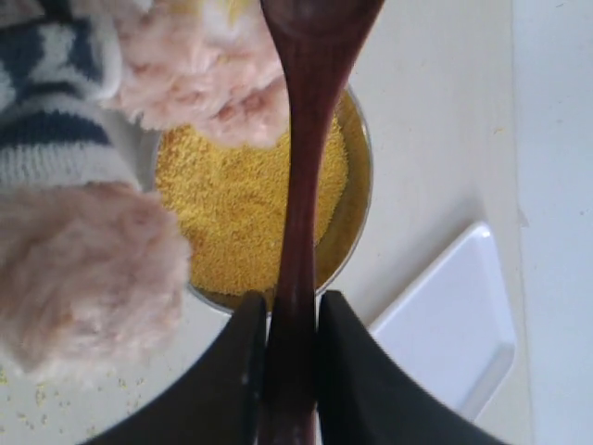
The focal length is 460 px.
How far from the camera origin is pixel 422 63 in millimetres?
398

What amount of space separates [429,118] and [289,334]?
0.352m

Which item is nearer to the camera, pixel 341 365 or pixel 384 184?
pixel 341 365

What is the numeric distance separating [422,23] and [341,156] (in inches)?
7.25

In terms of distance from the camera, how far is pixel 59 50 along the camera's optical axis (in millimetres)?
118

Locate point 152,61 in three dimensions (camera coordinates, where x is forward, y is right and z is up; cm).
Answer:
(14.0, -4.3, 4.3)

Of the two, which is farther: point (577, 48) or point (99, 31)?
point (577, 48)

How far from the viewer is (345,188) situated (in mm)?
288

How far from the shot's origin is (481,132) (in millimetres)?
468

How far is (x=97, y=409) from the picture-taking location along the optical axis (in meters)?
0.252

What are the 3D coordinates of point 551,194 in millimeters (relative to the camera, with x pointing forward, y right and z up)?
(501, 280, 10)

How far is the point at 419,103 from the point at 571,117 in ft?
0.595

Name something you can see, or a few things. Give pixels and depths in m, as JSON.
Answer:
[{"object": "millet", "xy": [232, 213], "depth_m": 0.244}, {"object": "bench", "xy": [435, 111], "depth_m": 0.417}, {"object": "wooden spoon", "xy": [309, 138], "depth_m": 0.108}, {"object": "tray", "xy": [454, 324], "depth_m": 0.466}]

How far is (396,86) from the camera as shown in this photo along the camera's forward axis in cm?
38.0

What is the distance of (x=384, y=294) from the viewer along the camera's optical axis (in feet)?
1.301

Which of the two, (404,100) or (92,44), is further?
(404,100)

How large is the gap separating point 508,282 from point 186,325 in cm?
40.1

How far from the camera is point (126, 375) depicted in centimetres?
26.0
